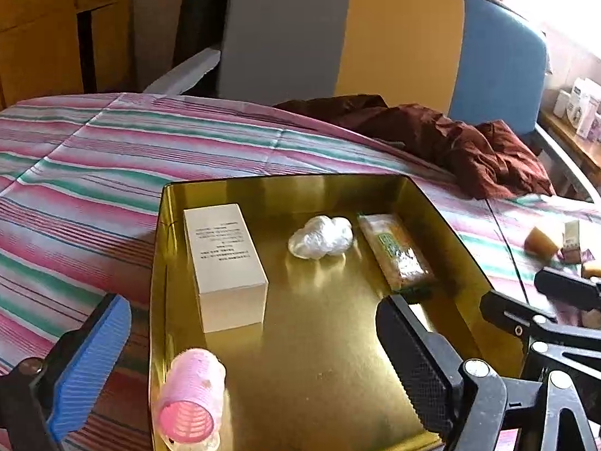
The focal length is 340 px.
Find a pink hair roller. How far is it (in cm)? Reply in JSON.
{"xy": [190, 399], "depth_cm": 14.9}
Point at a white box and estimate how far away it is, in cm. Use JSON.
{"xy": [224, 257], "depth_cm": 25.2}
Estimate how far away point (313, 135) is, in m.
0.53
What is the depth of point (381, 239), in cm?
32.0
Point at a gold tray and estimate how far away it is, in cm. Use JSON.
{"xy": [159, 257], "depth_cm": 26.3}
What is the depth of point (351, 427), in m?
0.20
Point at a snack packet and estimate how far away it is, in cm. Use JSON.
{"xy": [395, 252], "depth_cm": 30.5}
